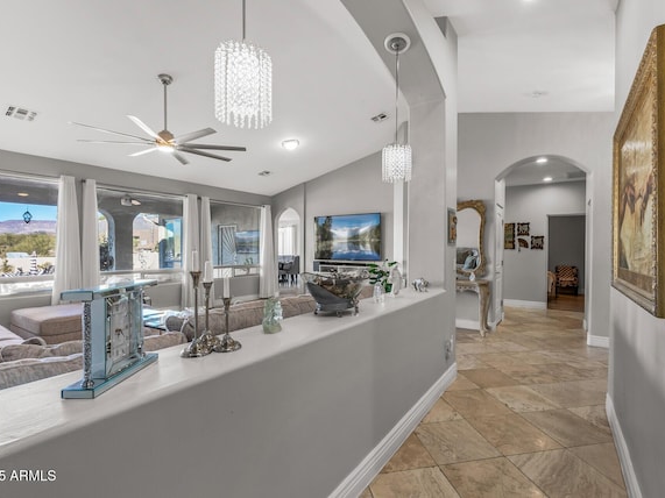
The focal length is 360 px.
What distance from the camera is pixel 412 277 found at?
3.33 meters

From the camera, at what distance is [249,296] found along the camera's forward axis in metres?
8.73

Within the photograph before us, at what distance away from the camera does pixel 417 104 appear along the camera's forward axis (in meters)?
3.36

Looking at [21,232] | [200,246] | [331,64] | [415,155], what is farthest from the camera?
[200,246]

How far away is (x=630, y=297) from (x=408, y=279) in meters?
1.84

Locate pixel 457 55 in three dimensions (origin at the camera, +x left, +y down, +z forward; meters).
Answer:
(-1.25, -1.94, 3.52)

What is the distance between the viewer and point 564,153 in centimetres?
475

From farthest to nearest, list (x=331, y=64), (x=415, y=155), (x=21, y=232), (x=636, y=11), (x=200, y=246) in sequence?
(x=200, y=246), (x=21, y=232), (x=331, y=64), (x=415, y=155), (x=636, y=11)

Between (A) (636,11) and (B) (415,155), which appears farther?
(B) (415,155)

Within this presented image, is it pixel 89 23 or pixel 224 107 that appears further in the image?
pixel 89 23

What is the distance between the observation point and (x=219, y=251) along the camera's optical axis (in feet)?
27.8

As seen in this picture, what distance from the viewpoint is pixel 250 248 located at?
9119 millimetres

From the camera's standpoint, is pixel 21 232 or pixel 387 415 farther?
pixel 21 232

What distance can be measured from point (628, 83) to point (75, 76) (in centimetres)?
474

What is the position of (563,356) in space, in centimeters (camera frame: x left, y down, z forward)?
(-270, 126, 405)

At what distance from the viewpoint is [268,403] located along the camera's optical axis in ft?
4.15

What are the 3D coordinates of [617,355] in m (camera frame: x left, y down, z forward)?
(-1.93, 0.72, 2.33)

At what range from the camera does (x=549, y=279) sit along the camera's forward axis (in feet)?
27.0

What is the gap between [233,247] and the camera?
8.80m

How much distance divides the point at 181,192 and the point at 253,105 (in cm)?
577

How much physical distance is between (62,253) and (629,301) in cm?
683

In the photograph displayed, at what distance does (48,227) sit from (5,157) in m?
1.10

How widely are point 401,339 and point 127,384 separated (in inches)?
65.2
